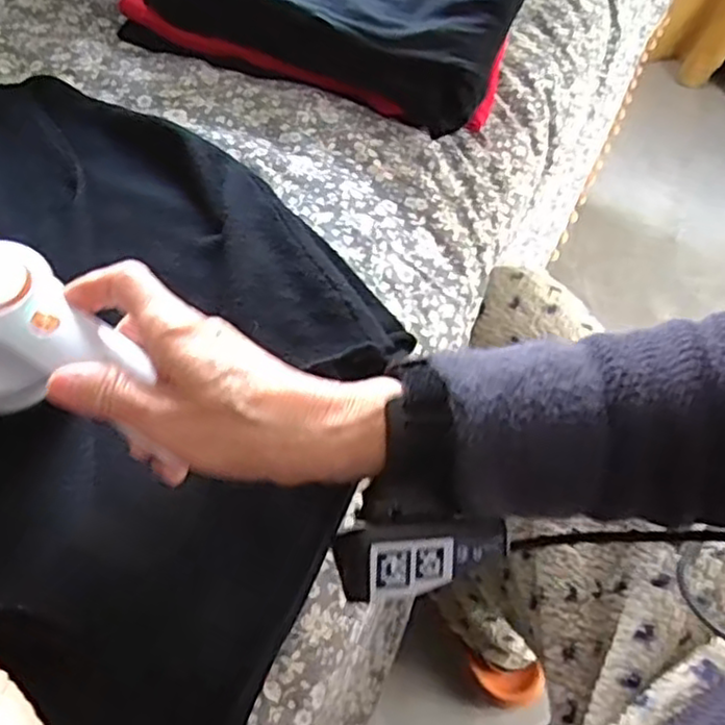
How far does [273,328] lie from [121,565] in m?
0.14

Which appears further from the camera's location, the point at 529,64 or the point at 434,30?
the point at 529,64

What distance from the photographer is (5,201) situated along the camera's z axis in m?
0.43

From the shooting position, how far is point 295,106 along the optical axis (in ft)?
1.77

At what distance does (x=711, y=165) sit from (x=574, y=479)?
130.9 cm

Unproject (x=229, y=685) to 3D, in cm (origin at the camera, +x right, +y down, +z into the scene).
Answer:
(-6.2, 14.7, 34.5)

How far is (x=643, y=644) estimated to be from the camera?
46.3 centimetres

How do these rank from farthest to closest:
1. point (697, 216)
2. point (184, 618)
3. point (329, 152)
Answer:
point (697, 216), point (329, 152), point (184, 618)

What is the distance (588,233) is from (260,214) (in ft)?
3.10

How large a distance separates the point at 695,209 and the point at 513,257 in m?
0.75

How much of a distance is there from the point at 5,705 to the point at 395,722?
0.65 metres

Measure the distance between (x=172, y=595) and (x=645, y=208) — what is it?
48.06 inches

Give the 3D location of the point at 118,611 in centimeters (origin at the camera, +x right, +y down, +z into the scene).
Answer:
(-11.3, 11.4, 33.8)

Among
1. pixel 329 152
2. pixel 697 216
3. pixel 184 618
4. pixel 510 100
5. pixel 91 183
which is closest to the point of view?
pixel 184 618

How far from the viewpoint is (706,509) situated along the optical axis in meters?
0.33

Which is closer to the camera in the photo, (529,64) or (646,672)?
(646,672)

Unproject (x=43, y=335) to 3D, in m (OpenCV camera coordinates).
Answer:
(-0.146, -0.012, 0.319)

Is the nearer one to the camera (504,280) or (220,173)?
(220,173)

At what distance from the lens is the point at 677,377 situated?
0.30 metres

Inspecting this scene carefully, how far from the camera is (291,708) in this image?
1.169 ft

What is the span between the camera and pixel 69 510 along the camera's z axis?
0.34 metres

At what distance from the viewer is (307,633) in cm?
37.1

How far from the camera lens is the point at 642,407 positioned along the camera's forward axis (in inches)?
11.68
